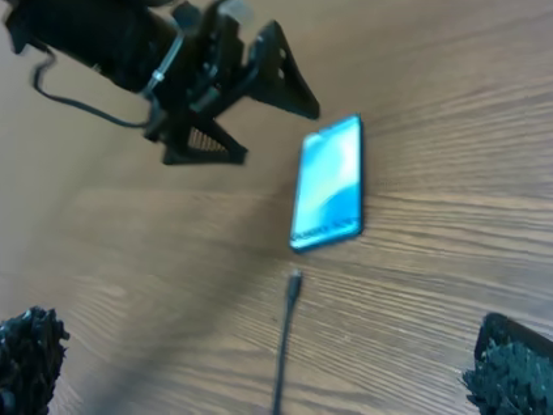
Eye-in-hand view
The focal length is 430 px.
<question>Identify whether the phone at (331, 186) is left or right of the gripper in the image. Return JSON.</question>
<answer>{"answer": "right"}</answer>
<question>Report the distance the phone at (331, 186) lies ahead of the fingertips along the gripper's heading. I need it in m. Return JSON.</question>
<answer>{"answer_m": 0.306}</answer>
